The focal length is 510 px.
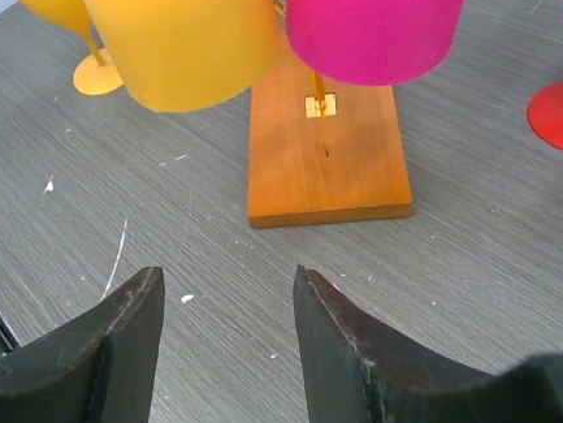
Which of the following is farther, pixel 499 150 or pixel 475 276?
pixel 499 150

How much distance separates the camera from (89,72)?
539 millimetres

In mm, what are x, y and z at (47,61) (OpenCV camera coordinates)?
(-270, -173, 567)

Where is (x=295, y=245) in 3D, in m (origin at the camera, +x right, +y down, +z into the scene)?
(0.010, 0.026, 0.389)

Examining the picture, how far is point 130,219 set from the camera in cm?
42.6

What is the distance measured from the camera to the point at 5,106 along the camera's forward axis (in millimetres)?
536

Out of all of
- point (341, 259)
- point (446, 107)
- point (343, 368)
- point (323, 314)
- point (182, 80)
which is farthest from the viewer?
point (446, 107)

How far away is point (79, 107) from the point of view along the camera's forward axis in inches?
20.25

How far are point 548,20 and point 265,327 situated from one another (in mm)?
373

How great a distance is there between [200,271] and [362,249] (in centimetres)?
12.2

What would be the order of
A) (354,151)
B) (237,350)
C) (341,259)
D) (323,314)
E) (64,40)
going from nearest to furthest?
(323,314) < (237,350) < (341,259) < (354,151) < (64,40)

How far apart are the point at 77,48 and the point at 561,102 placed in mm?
490

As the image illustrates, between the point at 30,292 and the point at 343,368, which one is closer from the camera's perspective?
the point at 343,368

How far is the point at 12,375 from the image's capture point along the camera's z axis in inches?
2.69

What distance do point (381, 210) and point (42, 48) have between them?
0.45 metres

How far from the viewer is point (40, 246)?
42.4 centimetres

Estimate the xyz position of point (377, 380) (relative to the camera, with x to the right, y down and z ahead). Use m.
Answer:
(0.013, 0.022, 0.069)

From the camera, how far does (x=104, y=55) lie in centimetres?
54.7

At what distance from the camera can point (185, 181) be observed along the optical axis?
1.438ft

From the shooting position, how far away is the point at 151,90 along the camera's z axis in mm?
238

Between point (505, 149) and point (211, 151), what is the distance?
0.781 ft

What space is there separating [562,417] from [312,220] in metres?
0.36
